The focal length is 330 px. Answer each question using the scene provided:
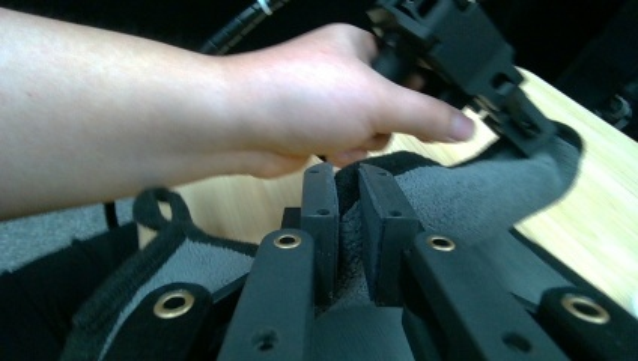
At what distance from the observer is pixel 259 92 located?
6.27 inches

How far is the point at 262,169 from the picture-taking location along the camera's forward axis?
0.195 metres

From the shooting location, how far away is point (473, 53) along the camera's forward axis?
150 mm

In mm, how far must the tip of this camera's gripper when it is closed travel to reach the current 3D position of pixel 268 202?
196

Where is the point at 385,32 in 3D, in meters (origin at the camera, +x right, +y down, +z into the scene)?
(0.039, -0.085, 0.187)

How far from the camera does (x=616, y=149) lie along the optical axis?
1.353ft

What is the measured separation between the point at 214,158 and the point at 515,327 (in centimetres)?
15.6

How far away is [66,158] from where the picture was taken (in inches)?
5.48

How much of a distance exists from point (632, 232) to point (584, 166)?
0.093m

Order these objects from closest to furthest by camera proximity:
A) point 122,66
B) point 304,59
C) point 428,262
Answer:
1. point 428,262
2. point 122,66
3. point 304,59

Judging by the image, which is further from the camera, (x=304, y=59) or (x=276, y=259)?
(x=304, y=59)

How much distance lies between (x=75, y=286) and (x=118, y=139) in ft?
0.596

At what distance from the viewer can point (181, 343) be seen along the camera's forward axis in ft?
0.162

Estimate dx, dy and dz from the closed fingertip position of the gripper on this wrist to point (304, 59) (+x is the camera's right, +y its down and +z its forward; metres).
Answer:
(-0.016, -0.068, 0.054)

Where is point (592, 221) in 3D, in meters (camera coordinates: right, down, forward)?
(0.259, 0.040, 0.308)

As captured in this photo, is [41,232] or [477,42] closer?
[477,42]

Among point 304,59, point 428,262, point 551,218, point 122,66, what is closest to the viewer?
point 428,262

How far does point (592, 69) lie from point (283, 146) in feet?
4.934

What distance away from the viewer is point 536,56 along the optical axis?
1271 millimetres

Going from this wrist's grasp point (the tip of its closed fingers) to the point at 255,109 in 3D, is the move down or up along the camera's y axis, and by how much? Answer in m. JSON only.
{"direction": "up", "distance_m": 0.041}

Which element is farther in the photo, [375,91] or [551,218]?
[551,218]

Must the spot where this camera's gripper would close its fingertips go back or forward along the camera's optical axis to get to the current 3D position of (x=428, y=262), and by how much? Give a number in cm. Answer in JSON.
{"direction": "back", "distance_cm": 4.7}

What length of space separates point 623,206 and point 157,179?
0.429m

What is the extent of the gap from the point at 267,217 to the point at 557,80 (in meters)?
1.468

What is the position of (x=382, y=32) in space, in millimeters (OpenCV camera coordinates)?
(38, -87, 191)

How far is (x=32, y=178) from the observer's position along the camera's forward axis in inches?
5.39

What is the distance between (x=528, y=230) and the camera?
28.4 cm
